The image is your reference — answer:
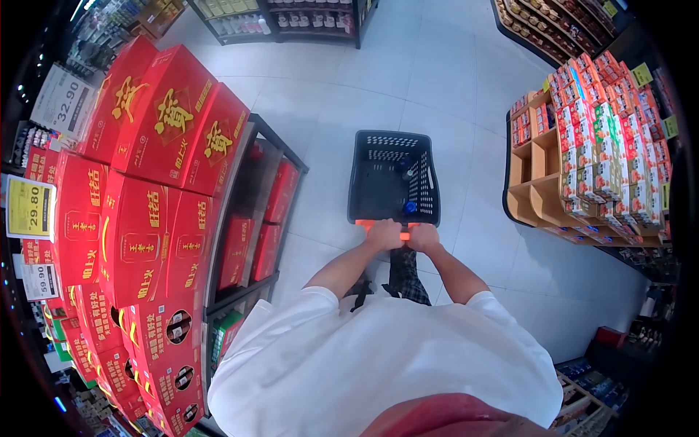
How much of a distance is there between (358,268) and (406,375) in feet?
1.081

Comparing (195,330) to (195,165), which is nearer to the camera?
(195,165)

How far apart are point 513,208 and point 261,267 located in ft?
5.678

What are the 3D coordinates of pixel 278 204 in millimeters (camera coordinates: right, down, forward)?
(-366, -9, 1240)

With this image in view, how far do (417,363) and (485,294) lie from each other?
24.9 centimetres

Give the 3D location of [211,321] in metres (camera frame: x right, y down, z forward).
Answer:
(-0.540, 0.473, 0.714)

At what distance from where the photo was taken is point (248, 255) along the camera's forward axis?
103.0 centimetres

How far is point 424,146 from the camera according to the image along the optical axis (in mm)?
1065

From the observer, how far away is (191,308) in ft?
2.009

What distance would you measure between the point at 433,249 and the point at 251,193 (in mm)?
815

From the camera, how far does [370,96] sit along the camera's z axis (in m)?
1.579

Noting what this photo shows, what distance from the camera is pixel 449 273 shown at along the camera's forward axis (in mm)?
477

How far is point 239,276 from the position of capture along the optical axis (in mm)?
997

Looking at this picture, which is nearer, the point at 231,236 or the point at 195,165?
the point at 195,165

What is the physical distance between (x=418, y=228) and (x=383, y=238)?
0.366ft

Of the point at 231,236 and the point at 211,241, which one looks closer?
the point at 211,241

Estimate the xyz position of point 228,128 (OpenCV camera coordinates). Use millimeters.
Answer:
(-377, -254, 640)

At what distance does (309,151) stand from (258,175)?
0.646m

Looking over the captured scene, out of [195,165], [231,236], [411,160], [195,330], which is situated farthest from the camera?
[411,160]

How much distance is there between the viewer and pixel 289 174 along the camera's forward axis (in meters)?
1.265

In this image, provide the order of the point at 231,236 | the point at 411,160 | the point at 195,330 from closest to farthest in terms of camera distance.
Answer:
1. the point at 195,330
2. the point at 231,236
3. the point at 411,160

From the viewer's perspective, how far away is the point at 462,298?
388 mm

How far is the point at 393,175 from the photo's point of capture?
56.60 inches
